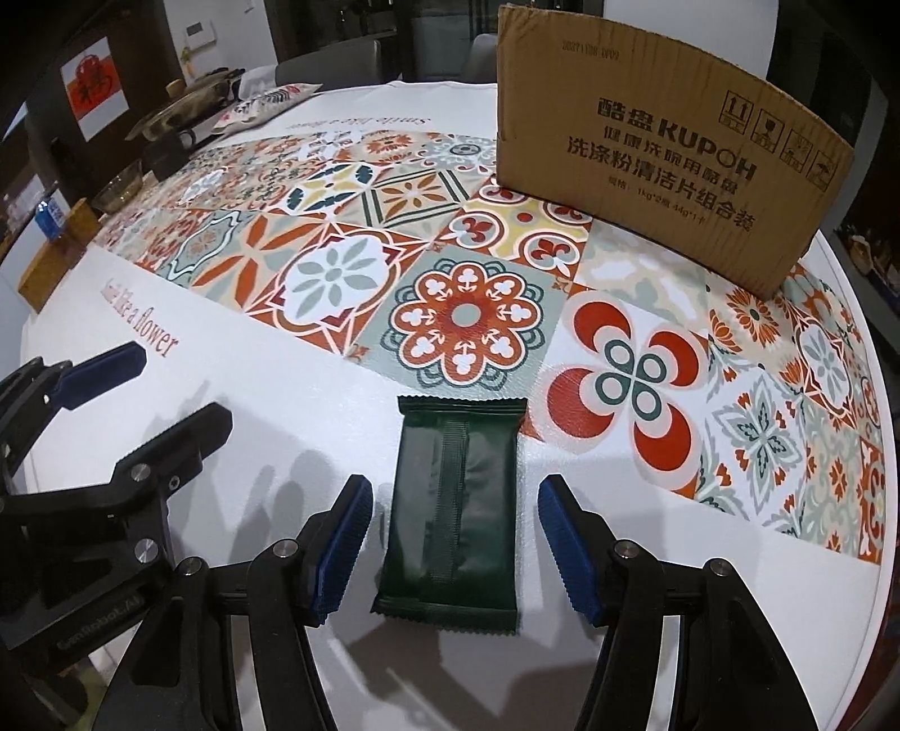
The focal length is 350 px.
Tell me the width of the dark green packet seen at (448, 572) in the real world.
Around 1.8 inches

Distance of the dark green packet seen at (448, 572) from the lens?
Around 4.4 inches

